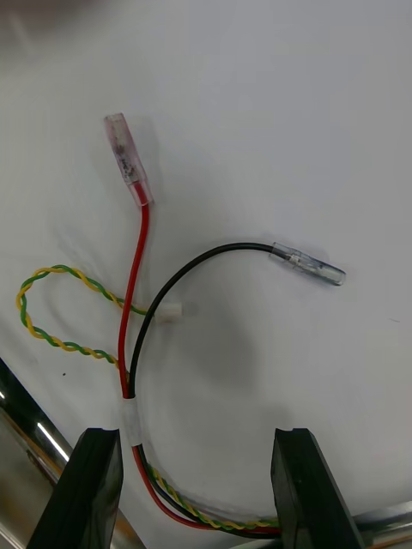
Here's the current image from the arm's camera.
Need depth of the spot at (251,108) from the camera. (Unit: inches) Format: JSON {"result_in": 3.4}
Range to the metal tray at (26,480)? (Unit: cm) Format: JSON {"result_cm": 11.5}
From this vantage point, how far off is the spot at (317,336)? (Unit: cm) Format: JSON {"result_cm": 11.0}
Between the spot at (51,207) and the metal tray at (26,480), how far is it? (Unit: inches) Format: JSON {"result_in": 3.7}
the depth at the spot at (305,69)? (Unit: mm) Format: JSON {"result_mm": 83}
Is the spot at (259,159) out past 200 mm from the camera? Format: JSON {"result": false}
